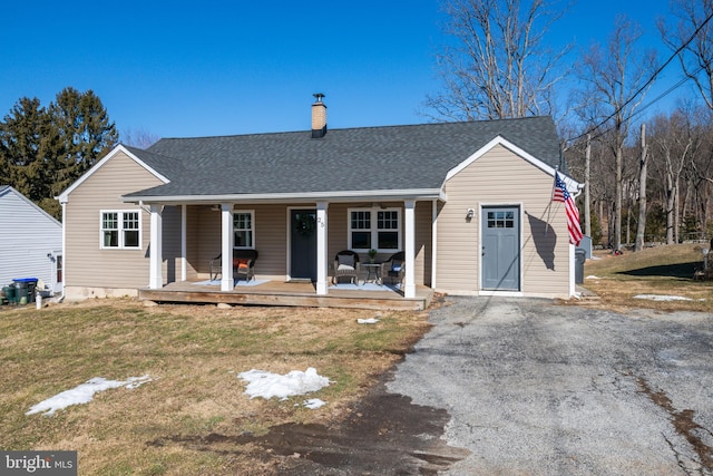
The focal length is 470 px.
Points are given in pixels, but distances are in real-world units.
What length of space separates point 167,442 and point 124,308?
8.30 meters

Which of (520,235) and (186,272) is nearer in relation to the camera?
(520,235)

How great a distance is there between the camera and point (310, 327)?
8523 millimetres

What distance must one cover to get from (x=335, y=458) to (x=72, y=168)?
36.0m

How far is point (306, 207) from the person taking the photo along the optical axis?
41.4 ft

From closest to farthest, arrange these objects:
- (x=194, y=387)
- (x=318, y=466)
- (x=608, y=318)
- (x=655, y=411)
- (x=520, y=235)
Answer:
(x=318, y=466) → (x=655, y=411) → (x=194, y=387) → (x=608, y=318) → (x=520, y=235)

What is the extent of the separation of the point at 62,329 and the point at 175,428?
6549 mm

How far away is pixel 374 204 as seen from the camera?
11984 millimetres

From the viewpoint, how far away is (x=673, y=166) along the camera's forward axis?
37438mm

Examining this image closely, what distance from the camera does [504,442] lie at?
3.83 m

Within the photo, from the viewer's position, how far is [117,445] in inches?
156

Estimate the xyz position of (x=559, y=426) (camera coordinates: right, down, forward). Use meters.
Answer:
(1.79, 1.66, 4.11)

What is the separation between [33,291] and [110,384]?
1697 centimetres

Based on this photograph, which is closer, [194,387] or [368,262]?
[194,387]

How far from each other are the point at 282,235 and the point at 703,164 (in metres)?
39.7

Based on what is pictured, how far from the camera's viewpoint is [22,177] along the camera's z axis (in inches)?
1192

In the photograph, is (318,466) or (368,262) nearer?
(318,466)

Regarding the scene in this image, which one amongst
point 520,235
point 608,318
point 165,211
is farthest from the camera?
point 165,211

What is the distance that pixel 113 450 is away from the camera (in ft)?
12.7

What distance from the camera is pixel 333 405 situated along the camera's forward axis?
15.4 ft

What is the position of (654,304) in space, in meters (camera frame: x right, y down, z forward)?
(6.39, 1.43, 9.98)

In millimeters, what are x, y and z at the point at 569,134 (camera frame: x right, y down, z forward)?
(14479, -7032, 31609)

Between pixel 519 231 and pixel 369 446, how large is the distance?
26.9 ft
